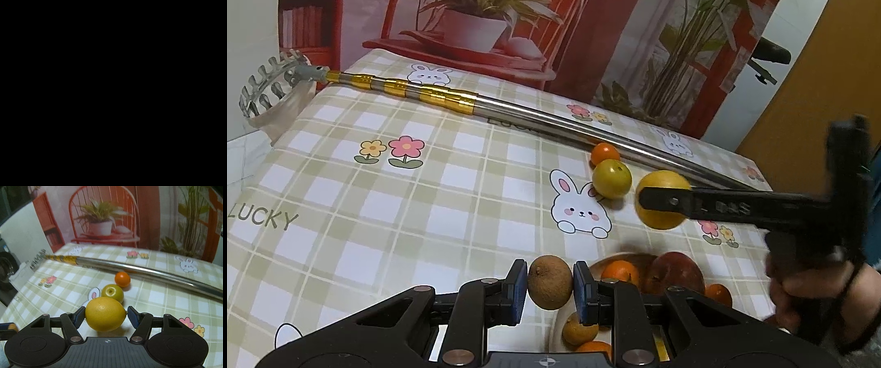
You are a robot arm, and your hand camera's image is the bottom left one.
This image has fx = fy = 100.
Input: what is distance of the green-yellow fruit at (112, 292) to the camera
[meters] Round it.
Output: 0.20 m.
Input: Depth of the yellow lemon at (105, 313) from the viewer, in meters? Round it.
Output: 0.12 m.
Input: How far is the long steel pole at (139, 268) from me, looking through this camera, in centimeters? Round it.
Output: 26 cm.
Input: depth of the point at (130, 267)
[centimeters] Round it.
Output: 27 cm.
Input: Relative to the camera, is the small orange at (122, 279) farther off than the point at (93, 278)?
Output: No.
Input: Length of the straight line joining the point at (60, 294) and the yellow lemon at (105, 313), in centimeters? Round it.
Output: 21 cm.
